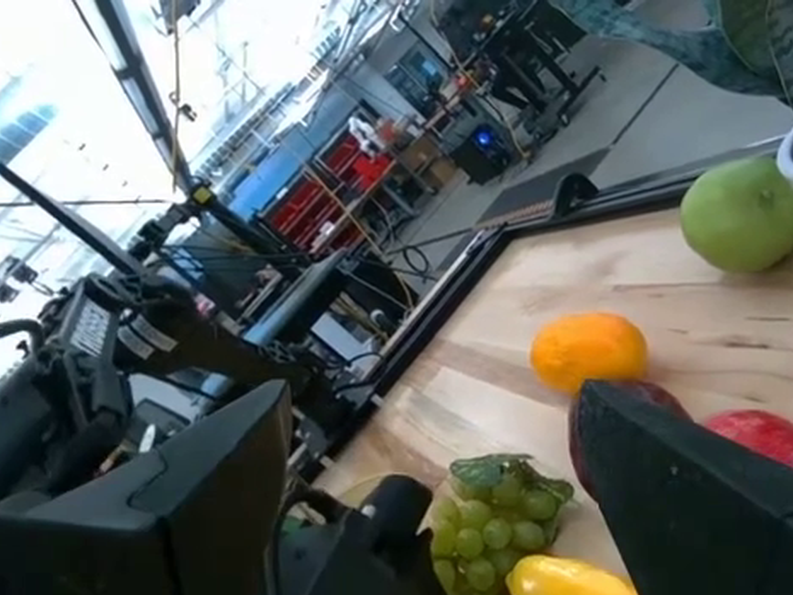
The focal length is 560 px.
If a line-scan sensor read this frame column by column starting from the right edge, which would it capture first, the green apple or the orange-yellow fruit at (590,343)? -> the green apple
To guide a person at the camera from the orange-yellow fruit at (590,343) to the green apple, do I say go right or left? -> right
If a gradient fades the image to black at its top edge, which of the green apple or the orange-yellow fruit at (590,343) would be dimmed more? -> the green apple
